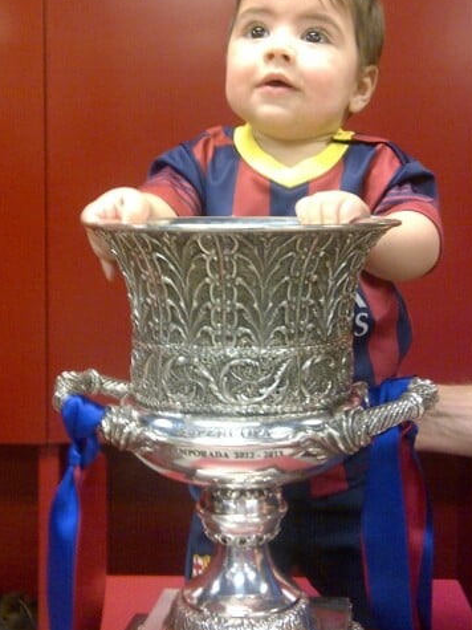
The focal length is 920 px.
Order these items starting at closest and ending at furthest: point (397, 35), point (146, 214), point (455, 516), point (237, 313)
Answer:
point (237, 313) < point (146, 214) < point (397, 35) < point (455, 516)

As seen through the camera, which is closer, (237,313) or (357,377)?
(237,313)

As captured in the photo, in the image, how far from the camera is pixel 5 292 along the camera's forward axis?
1.80 meters

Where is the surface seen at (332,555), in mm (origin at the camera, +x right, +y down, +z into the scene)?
(113, 281, 1089)

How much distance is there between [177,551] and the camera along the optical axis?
2139 millimetres

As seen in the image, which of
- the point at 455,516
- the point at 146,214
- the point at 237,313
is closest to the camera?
the point at 237,313

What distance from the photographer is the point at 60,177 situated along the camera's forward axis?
1768mm

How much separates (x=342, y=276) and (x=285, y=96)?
24 cm

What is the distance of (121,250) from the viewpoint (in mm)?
758

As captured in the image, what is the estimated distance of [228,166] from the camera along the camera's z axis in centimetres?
101

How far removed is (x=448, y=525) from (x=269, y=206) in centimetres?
135

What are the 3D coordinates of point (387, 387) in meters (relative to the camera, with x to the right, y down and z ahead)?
(0.15, 0.07, 0.88)

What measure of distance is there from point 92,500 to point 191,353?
0.21 metres

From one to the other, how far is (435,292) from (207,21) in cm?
68

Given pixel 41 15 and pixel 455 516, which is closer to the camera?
pixel 41 15

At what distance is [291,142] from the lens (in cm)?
99

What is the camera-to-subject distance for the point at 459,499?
6.83 feet

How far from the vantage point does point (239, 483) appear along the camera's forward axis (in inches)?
30.8

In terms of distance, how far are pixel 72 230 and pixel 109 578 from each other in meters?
0.70

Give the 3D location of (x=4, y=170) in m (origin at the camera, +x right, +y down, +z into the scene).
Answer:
(-0.45, -0.28, 1.77)

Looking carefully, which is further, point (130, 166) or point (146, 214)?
point (130, 166)

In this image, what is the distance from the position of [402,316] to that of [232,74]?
1.10 feet

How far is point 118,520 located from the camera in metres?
2.14
